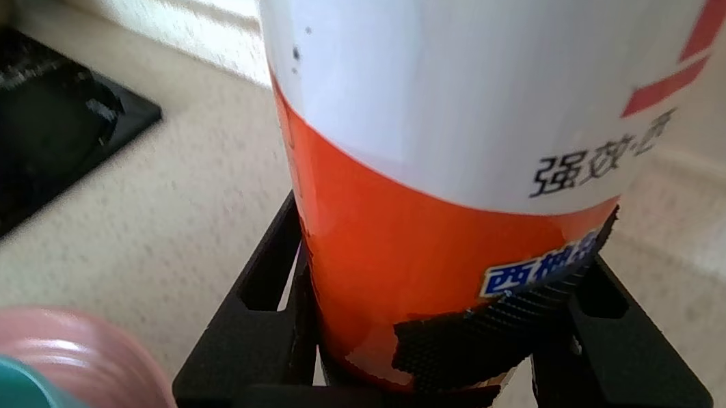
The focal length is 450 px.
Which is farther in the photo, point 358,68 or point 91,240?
point 91,240

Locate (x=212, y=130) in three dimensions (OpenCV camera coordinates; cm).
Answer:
(-9.9, -4.9, 29.8)

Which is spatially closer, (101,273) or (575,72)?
(575,72)

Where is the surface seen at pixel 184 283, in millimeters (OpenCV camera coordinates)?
(-89, 40, 225)

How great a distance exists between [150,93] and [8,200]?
117 mm

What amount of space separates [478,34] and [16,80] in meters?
0.432

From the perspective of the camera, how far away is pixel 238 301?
0.290ft

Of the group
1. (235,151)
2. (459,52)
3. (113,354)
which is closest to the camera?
(459,52)

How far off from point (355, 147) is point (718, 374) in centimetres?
20.3

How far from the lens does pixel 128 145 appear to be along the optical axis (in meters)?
0.299

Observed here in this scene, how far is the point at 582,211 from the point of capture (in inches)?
2.36

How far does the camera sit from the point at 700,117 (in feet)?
0.575

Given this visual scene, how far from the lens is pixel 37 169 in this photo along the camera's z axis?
284 millimetres

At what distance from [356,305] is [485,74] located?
0.047m

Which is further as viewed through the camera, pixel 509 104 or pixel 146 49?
pixel 146 49

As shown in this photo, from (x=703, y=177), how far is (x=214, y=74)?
0.312m

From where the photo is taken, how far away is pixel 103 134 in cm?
30.1

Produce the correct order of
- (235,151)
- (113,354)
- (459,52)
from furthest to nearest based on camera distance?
(235,151)
(113,354)
(459,52)

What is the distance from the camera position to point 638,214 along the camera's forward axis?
0.671ft

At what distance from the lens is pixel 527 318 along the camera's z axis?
3.03 inches

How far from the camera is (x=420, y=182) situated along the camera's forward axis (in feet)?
0.181

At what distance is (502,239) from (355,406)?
0.033 metres

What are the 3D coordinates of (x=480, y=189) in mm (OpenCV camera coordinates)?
(14, -2, 54)
